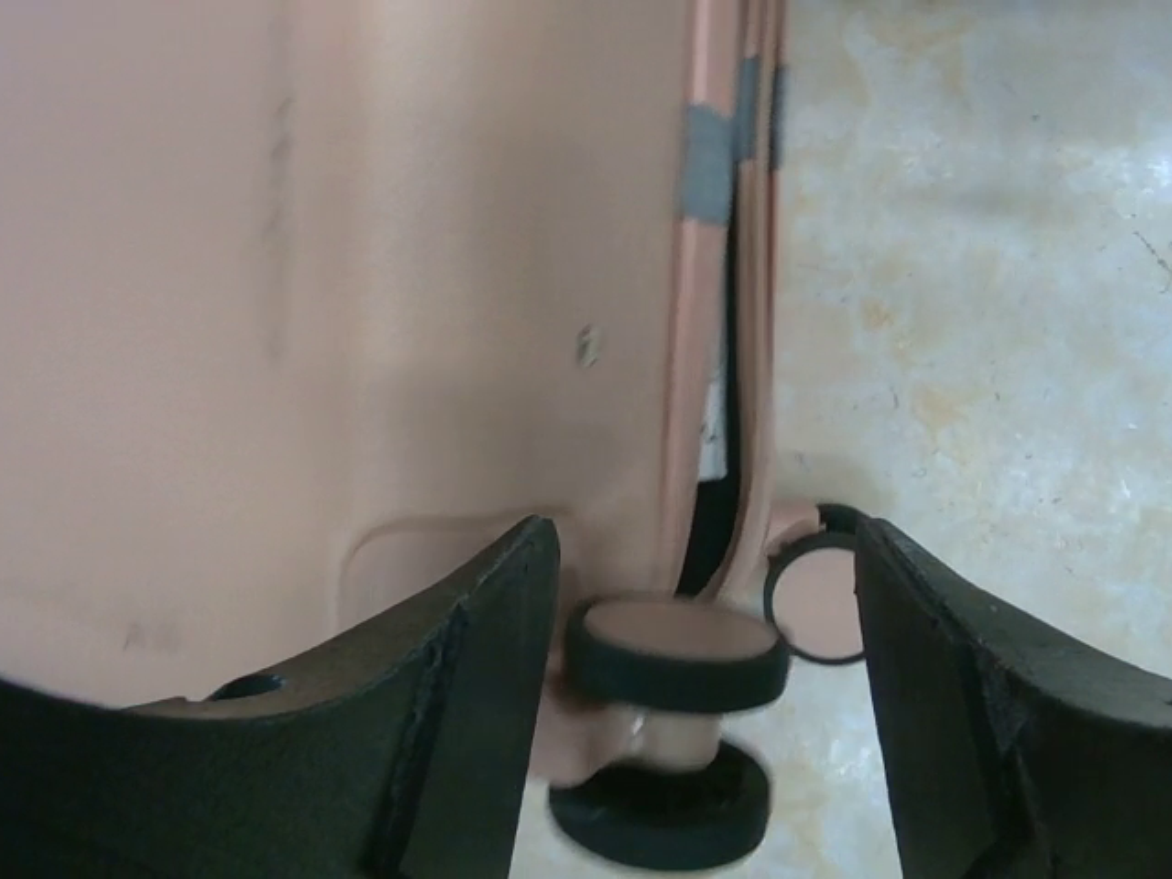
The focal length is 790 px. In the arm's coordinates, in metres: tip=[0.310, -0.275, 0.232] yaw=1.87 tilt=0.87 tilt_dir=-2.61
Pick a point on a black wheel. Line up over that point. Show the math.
Black wheel: pixel (672, 823)
Spot straight below the gripper: (827, 471)
Offset right in the image ≈ -0.009 m
Offset up in the image ≈ -0.060 m
Image right, in the arm's axes = (cos(yaw), sin(yaw)) = (cos(1.87), sin(1.87)) = (-0.295, 0.956)
Image up, in the arm's axes = (-sin(yaw), cos(yaw)) = (-0.956, -0.295)
Move = offset right * image right + offset up * image up = -0.009 * (-0.295, 0.956) + (-0.060) * (-0.956, -0.295) = (0.060, 0.009) m
Goal = tip + move = (0.310, -0.275) + (0.060, 0.009) = (0.370, -0.266) m
Distance to move = sqrt(0.060^2 + 0.009^2) = 0.061 m
Lined up before moving (within 0.02 m)? 0.061 >= 0.02, so no
